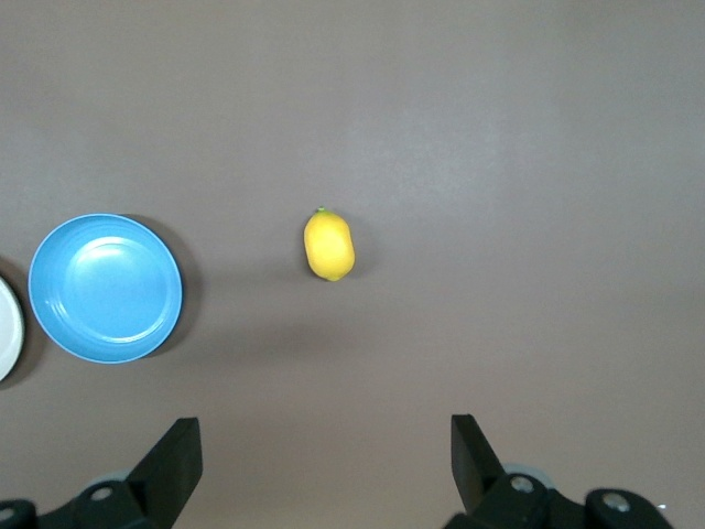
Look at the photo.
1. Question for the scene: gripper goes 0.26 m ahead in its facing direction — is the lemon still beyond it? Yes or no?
Yes.
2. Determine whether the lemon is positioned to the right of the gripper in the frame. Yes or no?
No.
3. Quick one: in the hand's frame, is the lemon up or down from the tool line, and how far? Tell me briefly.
Should be 0.060 m up.
